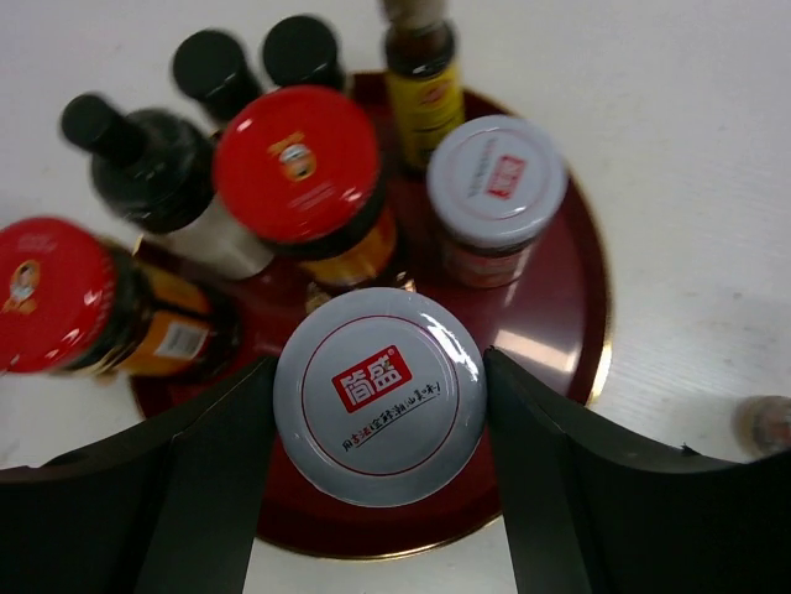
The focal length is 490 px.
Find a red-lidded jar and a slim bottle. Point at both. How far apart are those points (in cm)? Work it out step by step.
Red-lidded jar: at (298, 163), depth ≈ 18.9 cm
Slim bottle: at (152, 157), depth ≈ 22.0 cm
Offset in the image plane ≈ 7.4 cm
Depth offset = 22.0 - 18.9 = 3.1 cm
Distance = √(offset in the image plane² + depth offset²) = √(7.4² + 3.1²) = 8.0 cm
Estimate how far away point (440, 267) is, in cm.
31.4
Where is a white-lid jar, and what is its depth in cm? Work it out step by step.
Pixel: (498, 178)
Opposite edges: (430, 164), (543, 229)
Apparent size = √((543 - 430)² + (229 - 164)²) = 130 px
Actual size ≈ 5.9 cm
Distance = focal length × actual size / apparent size = 490 × 5.9 / 130 = 22.2 cm
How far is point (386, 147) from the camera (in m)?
0.336
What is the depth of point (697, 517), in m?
0.043
